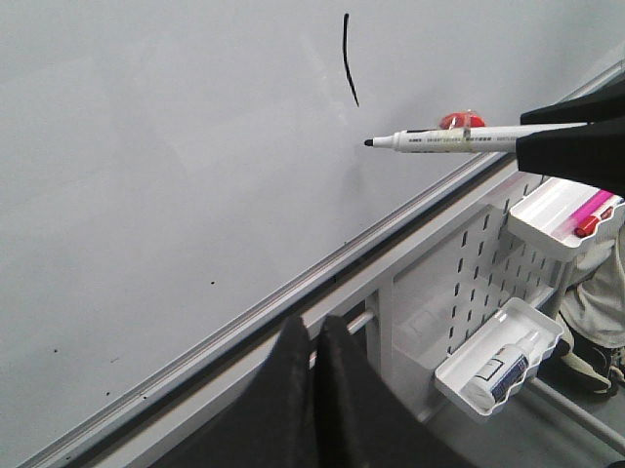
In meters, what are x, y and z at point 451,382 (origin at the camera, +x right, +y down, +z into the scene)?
(0.188, 0.228, 0.658)

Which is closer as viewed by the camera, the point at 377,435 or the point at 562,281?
the point at 377,435

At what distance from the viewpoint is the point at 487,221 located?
0.559 meters

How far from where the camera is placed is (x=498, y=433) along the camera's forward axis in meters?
1.068

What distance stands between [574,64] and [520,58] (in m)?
0.122

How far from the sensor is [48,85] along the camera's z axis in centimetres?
18.9

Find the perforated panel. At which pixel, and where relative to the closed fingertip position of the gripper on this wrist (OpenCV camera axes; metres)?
(459, 283), offset (0.179, 0.050, 0.471)

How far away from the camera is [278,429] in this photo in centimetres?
6.8

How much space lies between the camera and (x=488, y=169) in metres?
0.517

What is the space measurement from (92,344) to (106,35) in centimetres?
15.9

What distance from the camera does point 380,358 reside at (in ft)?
1.662

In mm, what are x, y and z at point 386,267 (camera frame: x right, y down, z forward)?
(65, 47, 426)

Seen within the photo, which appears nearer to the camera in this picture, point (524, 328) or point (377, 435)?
point (377, 435)

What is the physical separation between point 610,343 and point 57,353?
1088 millimetres

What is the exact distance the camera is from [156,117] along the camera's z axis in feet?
0.737

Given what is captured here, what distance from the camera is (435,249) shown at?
1.630ft

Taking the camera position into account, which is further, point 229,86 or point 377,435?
point 229,86
